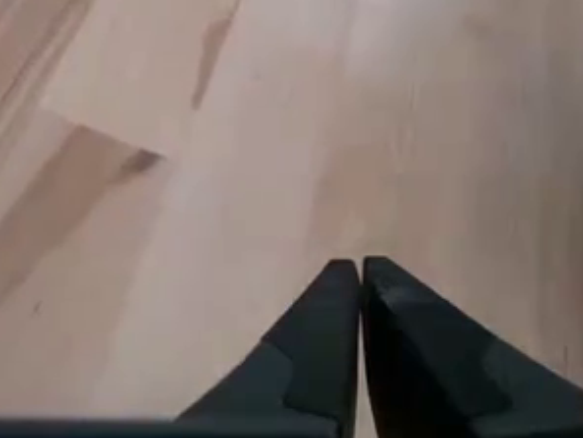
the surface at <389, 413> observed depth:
0.09 meters
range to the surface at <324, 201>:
0.21 meters
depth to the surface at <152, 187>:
0.19 meters
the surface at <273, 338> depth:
0.07 meters
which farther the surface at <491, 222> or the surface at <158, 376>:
the surface at <491, 222>
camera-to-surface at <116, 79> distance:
0.20 meters
